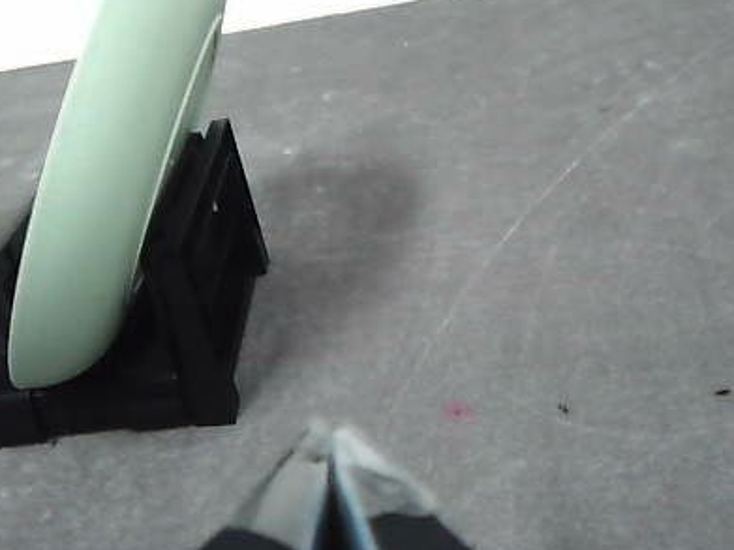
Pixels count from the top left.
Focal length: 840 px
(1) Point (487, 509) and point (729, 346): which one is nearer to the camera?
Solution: point (487, 509)
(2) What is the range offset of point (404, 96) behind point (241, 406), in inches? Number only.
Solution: 9
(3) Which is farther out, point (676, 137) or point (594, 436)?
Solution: point (676, 137)
